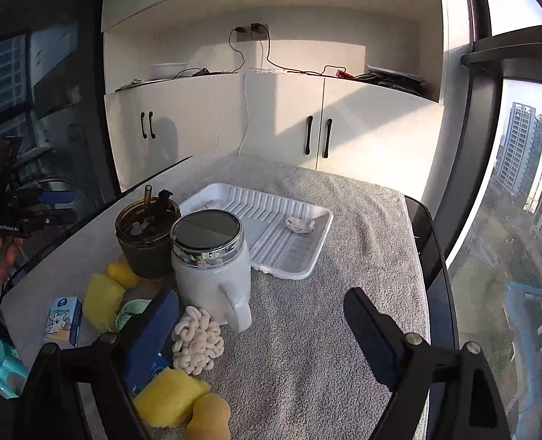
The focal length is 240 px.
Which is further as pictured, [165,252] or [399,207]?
[399,207]

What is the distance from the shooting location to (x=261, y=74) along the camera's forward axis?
67.8 centimetres

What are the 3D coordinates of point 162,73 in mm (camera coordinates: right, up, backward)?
(-507, 708, -886)

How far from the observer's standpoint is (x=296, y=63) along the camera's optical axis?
96.4cm

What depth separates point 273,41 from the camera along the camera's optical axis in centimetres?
93.0

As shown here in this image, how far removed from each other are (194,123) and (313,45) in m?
0.67

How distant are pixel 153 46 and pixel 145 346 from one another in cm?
167.0

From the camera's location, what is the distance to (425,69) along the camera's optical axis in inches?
24.91

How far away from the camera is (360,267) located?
1.190 feet

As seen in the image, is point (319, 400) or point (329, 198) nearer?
point (319, 400)

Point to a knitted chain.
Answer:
(197,344)

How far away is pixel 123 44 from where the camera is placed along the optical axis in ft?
2.85

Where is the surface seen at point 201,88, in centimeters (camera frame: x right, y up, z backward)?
(-25.7, 50.0, -76.8)

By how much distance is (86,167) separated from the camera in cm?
113.7

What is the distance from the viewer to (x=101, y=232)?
1.325ft

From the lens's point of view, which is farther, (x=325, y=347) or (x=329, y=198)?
(x=329, y=198)

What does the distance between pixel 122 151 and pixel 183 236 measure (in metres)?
1.21

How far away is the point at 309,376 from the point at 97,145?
1.49 m

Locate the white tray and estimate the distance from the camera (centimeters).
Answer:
[278, 252], 38.4 centimeters
